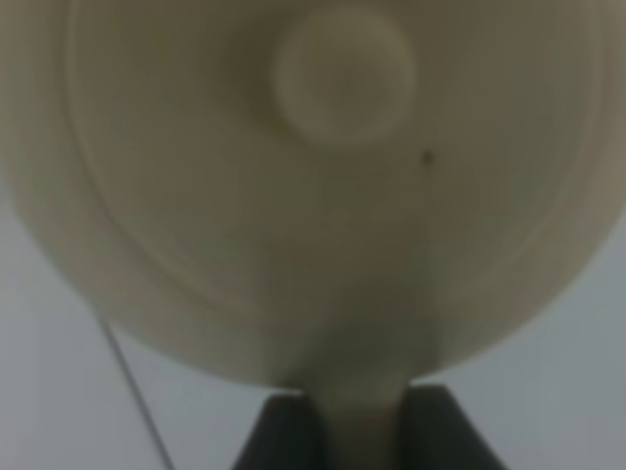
Determine whether the point at 39,420 is positioned at a distance of less than 17 cm from the camera. -> Nope.
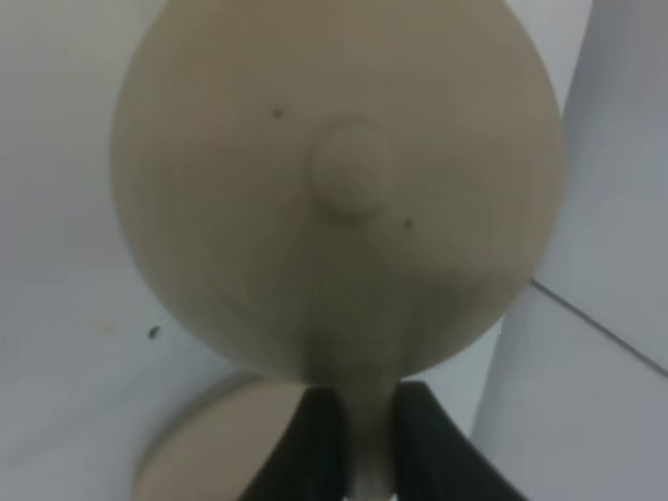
Determine whether the point at 36,486 is positioned at a distance of less than 40 cm from the camera. -> Yep.
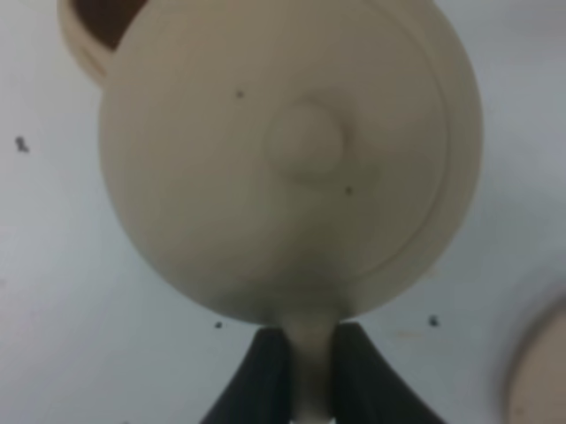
Determine whether the point at 233,345 is positioned at a distance of less than 12 cm from the camera. -> Nope.
